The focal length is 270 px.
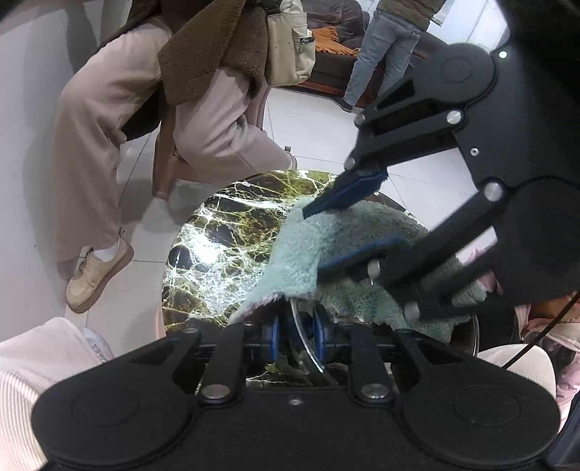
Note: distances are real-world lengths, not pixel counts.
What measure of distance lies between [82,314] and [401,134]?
0.837 m

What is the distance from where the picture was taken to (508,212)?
0.241ft

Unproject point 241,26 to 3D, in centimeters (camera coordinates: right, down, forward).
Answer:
(-10.7, -42.4, 39.5)

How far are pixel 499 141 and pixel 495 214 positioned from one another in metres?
0.031

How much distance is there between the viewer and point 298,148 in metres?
1.193

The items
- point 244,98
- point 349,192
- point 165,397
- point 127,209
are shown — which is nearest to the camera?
point 165,397

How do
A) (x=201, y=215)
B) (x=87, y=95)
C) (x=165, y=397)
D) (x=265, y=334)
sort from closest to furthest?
(x=165, y=397) → (x=265, y=334) → (x=201, y=215) → (x=87, y=95)

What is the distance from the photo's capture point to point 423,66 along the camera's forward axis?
0.348ft

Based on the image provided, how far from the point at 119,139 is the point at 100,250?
315mm

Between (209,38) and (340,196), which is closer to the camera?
(340,196)

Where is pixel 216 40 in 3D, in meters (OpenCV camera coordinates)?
(-0.145, -0.366, 0.371)

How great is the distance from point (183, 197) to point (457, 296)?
3.133 feet

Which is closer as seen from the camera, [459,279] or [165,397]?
[165,397]

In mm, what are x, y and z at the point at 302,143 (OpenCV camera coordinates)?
(29, -472, 1222)

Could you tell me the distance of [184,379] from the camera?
0.068m

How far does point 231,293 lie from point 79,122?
0.473m

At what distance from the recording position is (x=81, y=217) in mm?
474

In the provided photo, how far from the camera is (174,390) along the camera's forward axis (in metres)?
0.052

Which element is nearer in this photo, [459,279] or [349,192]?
[459,279]

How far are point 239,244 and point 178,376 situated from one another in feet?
0.497

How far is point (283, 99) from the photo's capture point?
58.80 inches

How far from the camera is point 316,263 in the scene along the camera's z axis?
140 millimetres

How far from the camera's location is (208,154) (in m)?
0.511
